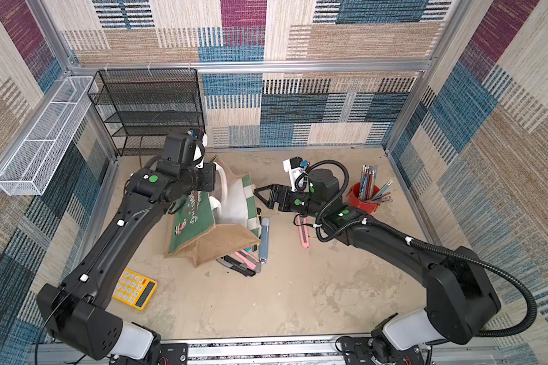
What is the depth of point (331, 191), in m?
0.643
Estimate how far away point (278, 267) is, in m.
0.906
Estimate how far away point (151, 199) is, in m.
0.496
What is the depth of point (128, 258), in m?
0.467
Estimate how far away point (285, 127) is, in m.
1.196
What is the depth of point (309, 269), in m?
0.906
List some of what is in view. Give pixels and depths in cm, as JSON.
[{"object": "pencils in cup", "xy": [368, 174], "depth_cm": 94.8}, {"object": "red pencil cup", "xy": [354, 196], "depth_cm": 93.5}, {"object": "black wire mesh shelf", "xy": [135, 113], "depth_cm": 112.4}]
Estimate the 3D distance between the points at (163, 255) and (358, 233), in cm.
54.1
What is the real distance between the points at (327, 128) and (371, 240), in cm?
72.7
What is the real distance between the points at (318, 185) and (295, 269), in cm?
36.6
